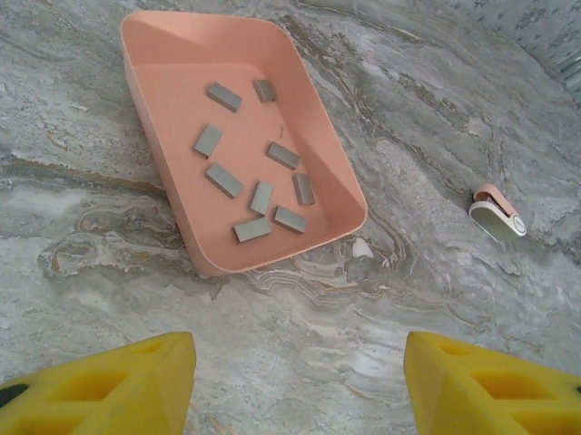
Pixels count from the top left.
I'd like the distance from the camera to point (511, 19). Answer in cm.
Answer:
~62cm
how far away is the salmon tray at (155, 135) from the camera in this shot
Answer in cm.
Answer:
~21cm
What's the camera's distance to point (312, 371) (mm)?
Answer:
~247mm
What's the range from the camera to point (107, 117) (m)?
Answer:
~0.24m
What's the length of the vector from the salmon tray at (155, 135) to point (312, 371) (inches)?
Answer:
~7in
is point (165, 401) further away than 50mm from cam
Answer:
Yes
